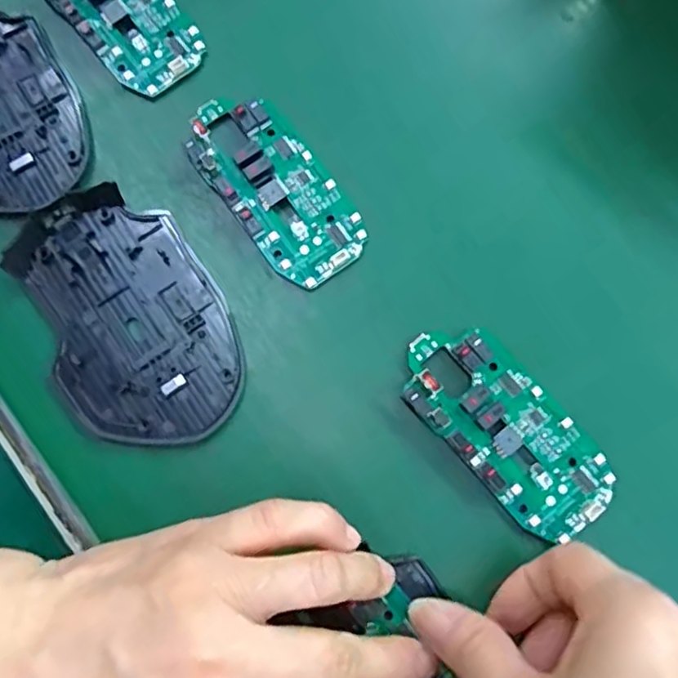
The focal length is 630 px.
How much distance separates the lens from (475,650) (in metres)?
0.21

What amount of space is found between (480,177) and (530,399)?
25.2 cm

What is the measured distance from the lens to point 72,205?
0.28 metres

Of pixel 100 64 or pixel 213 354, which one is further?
pixel 100 64

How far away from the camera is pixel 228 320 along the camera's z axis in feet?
0.89

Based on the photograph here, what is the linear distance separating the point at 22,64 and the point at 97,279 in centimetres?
11.4

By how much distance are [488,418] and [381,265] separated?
27.1 centimetres

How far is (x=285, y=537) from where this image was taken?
211mm

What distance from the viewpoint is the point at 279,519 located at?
0.21 meters

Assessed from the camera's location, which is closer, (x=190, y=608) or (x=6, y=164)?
(x=190, y=608)

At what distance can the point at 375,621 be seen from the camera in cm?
23.7

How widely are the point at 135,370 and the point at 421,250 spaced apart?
29.4 cm

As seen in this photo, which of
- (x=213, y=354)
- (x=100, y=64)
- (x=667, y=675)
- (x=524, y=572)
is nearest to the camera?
(x=667, y=675)

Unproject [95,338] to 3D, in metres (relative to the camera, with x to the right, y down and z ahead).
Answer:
(-0.104, 0.000, 0.270)

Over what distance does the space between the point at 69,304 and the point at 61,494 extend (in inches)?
3.16

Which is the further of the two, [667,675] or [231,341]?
[231,341]

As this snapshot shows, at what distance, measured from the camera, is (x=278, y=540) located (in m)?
0.21

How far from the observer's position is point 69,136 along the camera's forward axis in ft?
0.95

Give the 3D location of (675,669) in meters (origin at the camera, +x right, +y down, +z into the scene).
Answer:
(0.091, 0.089, 0.170)

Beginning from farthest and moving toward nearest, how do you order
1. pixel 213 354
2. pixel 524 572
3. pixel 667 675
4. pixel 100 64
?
pixel 100 64 > pixel 213 354 > pixel 524 572 > pixel 667 675

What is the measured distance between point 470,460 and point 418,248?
0.28 metres

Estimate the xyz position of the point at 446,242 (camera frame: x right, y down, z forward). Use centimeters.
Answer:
(8.5, -7.6, 49.6)

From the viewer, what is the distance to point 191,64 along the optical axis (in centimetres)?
29.6
